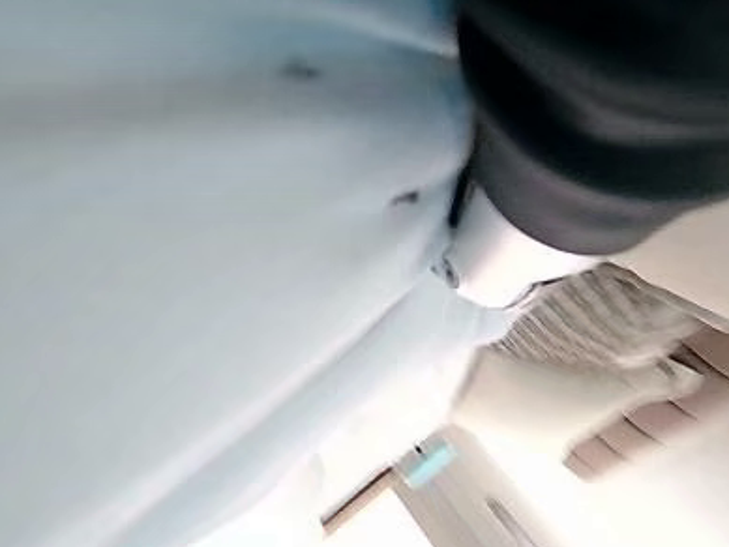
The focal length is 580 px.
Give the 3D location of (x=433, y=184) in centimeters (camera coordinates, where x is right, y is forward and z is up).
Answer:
(1.0, 8.8, 1.3)

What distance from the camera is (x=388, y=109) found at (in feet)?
0.249

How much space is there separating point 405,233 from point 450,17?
0.031 metres

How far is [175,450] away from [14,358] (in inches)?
1.17

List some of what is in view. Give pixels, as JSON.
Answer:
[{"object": "pale cloth", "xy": [47, 235]}]

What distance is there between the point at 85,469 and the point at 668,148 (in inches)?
3.30

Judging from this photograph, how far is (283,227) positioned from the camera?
0.078 meters

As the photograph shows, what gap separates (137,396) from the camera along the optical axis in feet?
0.258

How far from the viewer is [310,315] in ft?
0.287

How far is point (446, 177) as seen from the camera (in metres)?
0.088

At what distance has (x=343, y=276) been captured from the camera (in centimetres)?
8.6

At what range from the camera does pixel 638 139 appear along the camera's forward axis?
0.068m

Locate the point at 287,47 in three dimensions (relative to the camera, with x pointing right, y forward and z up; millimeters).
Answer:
(-9, 66, 26)

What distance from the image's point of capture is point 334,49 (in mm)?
69

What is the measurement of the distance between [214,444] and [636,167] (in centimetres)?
7.3

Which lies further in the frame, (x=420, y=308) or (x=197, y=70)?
(x=420, y=308)

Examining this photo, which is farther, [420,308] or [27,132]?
[420,308]

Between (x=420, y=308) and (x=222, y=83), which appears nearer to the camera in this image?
(x=222, y=83)
